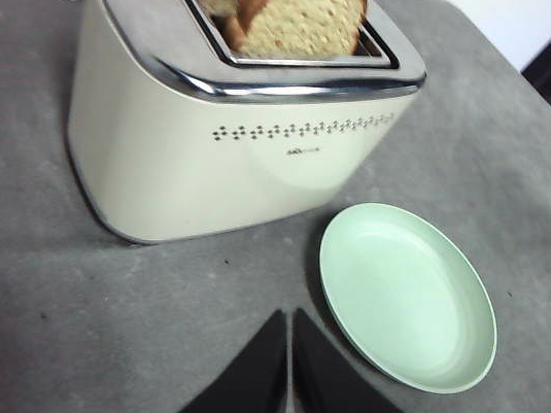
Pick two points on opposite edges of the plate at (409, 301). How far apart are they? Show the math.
Physical span ≈ 20.3 cm
Edge pixels: (330, 222), (484, 375)
Apparent span = √((484 − 330)² + (375 − 222)²) = 217 px
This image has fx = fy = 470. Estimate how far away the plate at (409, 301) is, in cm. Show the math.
Distance = focal length × physical span / apparent span = 470 × 20.3 / 217 = 44.0 cm
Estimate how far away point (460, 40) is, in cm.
101.3
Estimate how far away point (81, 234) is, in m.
0.38
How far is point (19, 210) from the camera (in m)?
0.37
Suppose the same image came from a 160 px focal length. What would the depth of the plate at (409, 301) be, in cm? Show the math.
Distance = focal length × physical span / apparent span = 160 × 20.3 / 217 = 15.0 cm
